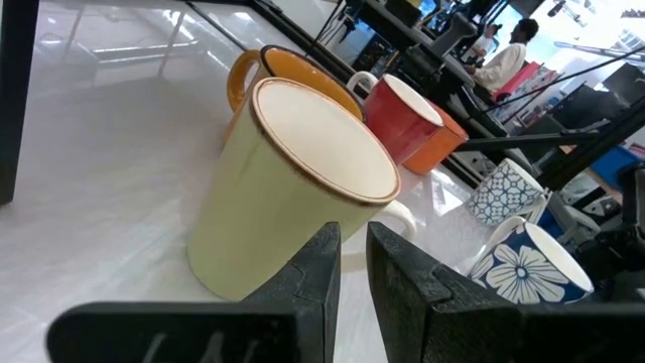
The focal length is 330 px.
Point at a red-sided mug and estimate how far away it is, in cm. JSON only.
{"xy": [404, 120], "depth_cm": 36.0}
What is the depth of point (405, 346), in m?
0.072
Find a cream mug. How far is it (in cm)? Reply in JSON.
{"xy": [296, 182], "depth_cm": 14.5}
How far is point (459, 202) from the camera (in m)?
0.616
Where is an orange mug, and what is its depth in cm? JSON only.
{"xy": [280, 64], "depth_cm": 30.9}
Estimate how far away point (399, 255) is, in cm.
8.0
